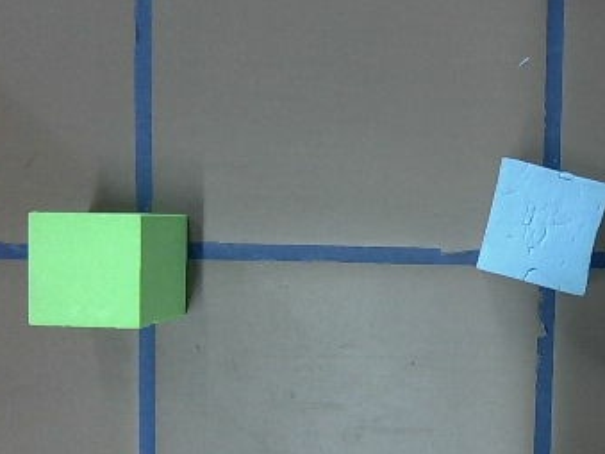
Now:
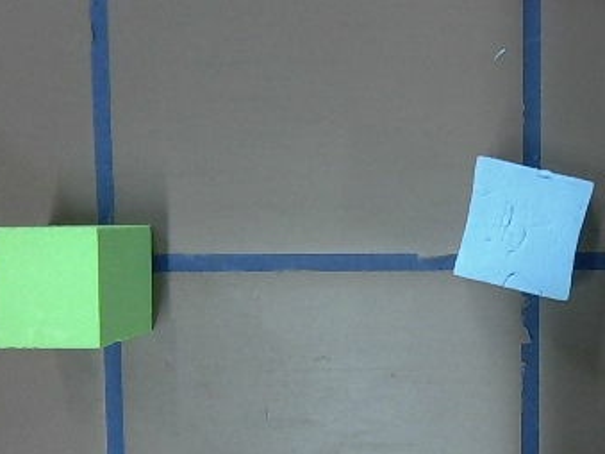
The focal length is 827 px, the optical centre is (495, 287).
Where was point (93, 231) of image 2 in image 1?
[137, 218]
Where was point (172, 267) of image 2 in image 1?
[206, 254]
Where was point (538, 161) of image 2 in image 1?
[557, 164]
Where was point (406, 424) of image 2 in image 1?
[424, 410]
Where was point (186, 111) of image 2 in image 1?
[224, 107]
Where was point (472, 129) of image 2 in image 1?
[496, 132]
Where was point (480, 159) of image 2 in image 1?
[505, 161]
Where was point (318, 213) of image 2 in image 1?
[347, 207]
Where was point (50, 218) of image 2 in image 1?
[91, 205]
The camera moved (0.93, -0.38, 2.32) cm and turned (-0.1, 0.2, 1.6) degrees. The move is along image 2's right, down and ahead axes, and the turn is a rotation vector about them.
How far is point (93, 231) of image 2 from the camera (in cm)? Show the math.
In image 1: (137, 218)
Lens distortion: small
Corrected for the turn = (137, 218) rotated by (0.1, -0.2, -1.6) degrees = (132, 227)
Disparity in x = 132 - 93 = 39 px
Pixels from centre = 132 - 495 = -363 px
Depth = (focal length * move right - pixels from centre * move ahead) / disparity = (827 * 0.93 - (-363) * 2.32) / 39 = (769.11 - (-842.16)) / 39 = 1611.27 / 39 = 41.3 cm
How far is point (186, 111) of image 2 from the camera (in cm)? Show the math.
In image 1: (224, 107)
Lens distortion: small
Corrected for the turn = (224, 107) rotated by (0.1, -0.2, -1.6) degrees = (216, 113)
Disparity in x = 216 - 186 = 30 px
Pixels from centre = 216 - 495 = -279 px
Depth = (focal length * move right - pixels from centre * move ahead) / disparity = (827 * 0.93 - (-279) * 2.32) / 30 = (769.11 - (-647.28)) / 30 = 1416.39 / 30 = 47.2 cm
